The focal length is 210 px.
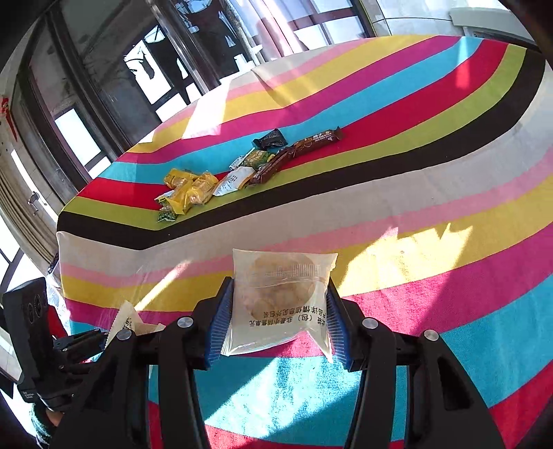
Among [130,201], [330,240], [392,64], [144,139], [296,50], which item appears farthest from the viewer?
[296,50]

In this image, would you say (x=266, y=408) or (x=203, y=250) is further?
(x=203, y=250)

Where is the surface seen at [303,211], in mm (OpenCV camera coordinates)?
(29, -20, 232)

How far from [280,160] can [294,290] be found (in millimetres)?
258

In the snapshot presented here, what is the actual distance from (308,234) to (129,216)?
14.28 inches

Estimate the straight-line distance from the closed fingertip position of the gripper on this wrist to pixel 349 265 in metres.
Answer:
0.07

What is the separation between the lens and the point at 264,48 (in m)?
0.57

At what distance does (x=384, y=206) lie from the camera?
187 mm

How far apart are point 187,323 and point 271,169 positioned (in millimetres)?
274

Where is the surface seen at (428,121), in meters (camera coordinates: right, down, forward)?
(0.218, -0.157, 0.221)

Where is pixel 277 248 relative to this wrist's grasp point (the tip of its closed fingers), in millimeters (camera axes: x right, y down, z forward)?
(-1, -19, 80)

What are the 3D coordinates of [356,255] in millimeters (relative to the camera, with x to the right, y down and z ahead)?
(64, 21, 166)

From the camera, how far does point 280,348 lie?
0.449 ft

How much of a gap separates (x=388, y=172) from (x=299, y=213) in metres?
0.12

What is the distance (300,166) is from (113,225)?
369mm

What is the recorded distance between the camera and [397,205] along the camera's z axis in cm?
18.0

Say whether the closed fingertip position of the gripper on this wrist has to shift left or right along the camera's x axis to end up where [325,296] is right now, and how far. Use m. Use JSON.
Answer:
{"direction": "right", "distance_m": 0.023}

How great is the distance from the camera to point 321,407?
3.76 inches

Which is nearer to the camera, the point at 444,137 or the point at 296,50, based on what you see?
the point at 444,137

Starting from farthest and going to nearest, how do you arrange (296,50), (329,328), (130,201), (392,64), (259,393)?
(296,50)
(130,201)
(392,64)
(259,393)
(329,328)

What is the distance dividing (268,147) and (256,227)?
19.7 cm

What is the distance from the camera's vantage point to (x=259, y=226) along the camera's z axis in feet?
0.81

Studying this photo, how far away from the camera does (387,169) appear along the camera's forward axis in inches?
8.73

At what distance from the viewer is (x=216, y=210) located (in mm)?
323

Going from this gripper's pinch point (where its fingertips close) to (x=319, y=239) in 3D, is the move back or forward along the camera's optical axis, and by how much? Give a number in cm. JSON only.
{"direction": "forward", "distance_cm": 6.5}

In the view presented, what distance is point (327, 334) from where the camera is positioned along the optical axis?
9.4 cm
